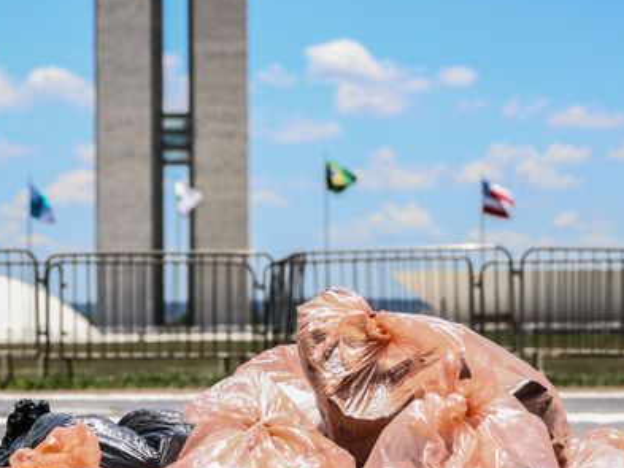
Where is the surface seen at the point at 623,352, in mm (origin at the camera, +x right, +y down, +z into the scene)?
(3642, 1396, 16983)

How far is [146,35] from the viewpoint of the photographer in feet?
162

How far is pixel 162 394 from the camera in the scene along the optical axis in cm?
1406

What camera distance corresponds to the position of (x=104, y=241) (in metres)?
49.1

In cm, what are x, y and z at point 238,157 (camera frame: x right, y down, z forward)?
(-252, -262, 4941)

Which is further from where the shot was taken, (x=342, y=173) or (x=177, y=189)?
(x=177, y=189)

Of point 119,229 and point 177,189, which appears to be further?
point 119,229

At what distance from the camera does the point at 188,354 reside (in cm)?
1695

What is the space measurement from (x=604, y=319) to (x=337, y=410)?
63.9ft

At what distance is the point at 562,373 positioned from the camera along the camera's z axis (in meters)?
16.0

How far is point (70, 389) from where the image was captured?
14748mm

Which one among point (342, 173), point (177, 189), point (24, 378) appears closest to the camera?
point (24, 378)

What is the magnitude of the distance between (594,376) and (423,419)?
11.2 metres

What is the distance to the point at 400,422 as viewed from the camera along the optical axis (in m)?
4.81

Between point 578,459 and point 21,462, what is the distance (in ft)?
7.02

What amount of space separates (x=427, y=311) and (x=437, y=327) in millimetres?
26402

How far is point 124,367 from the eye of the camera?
659 inches

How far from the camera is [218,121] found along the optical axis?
49.7m

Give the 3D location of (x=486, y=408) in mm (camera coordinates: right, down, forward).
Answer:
(595, 596, 4921)

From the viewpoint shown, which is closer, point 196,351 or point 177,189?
point 196,351

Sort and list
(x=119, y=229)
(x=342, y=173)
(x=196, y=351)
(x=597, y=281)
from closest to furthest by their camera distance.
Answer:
(x=196, y=351)
(x=597, y=281)
(x=342, y=173)
(x=119, y=229)

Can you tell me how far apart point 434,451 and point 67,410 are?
8780 millimetres

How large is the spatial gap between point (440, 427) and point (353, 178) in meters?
29.1
